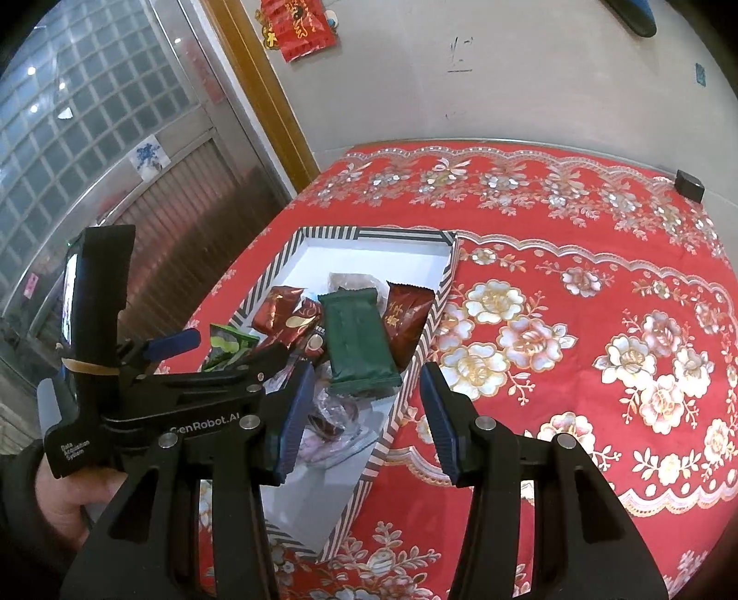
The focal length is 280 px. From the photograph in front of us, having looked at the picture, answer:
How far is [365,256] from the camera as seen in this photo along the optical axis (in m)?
0.358

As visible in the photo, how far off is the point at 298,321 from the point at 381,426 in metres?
0.127

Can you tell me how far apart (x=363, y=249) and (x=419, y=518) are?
30.7 cm

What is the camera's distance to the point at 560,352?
0.683 ft

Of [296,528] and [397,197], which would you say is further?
[397,197]

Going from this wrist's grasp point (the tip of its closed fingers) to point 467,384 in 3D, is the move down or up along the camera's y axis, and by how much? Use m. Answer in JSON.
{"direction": "down", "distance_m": 0.034}

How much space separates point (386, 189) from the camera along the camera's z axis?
1.496 feet

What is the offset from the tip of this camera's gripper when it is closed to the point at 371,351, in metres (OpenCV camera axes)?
(0.004, 0.001, 0.085)

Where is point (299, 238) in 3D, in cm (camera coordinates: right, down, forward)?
(-9.5, -9.0, 39.3)

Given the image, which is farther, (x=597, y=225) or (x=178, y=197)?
(x=178, y=197)

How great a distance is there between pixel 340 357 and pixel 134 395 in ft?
0.476

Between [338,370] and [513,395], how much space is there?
0.475ft

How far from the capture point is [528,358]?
218 mm

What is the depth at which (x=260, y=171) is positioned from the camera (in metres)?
0.677

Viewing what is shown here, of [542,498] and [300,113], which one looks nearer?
[542,498]

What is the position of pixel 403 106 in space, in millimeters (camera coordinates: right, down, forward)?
(85, -439, 525)

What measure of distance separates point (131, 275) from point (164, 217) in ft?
0.483

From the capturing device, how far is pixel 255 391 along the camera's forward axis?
4.85 inches

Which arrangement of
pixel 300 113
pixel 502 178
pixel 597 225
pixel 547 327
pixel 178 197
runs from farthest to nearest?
pixel 300 113, pixel 178 197, pixel 502 178, pixel 597 225, pixel 547 327

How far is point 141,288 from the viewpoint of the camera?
0.483 metres

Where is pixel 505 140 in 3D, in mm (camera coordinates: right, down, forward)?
(295, -340, 473)

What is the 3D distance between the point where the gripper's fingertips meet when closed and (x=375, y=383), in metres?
0.078

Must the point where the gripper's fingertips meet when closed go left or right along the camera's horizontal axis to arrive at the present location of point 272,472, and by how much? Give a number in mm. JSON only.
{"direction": "left", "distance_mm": 25}

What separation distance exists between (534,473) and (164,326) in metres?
0.713

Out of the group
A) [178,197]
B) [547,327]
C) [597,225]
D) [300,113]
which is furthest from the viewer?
[300,113]

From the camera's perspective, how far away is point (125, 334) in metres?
0.459

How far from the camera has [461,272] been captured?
0.984ft
